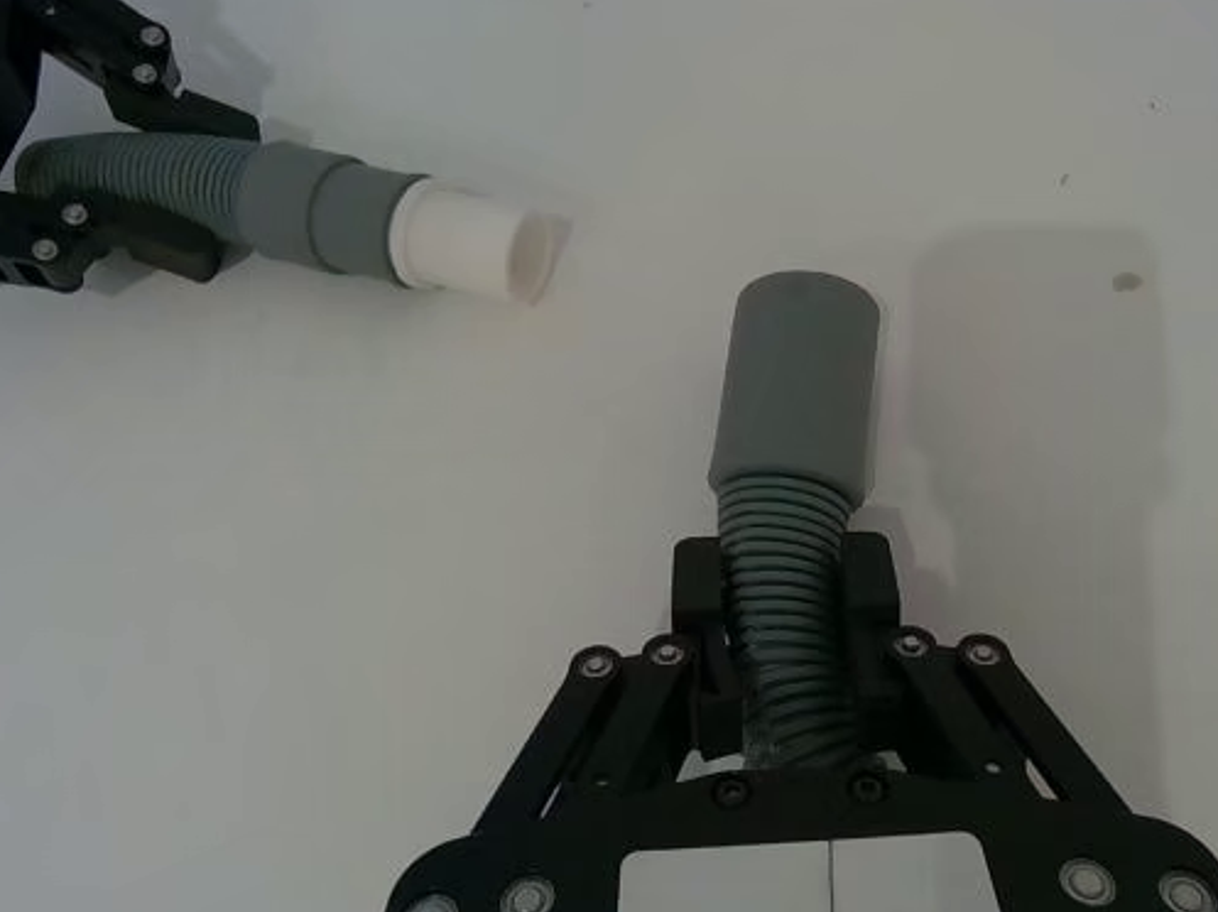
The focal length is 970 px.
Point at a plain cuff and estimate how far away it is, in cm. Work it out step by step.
Location: (802, 383)
Edges: (726, 374), (874, 394)
Size in the image = √((874 - 726)² + (394 - 374)²) = 149 px
True size ≈ 2.7 cm
Depth = focal length × true size / size in the image = 970 × 2.7 / 149 = 17.6 cm
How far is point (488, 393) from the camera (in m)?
0.200
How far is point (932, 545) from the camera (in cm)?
17.0
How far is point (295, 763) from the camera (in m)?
0.180
